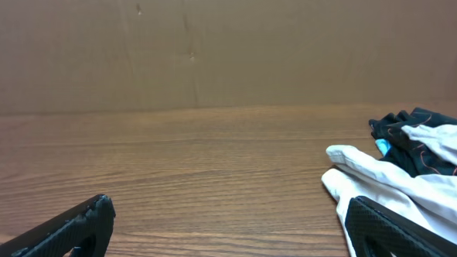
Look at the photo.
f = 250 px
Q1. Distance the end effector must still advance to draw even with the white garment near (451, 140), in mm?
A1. around 232mm

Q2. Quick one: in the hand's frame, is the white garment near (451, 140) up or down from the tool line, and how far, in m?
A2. 0.103m down

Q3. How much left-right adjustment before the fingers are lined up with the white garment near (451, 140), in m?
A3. 0.307m to the right

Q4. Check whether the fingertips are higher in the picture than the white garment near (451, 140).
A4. no

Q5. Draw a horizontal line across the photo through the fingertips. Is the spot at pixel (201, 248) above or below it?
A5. below

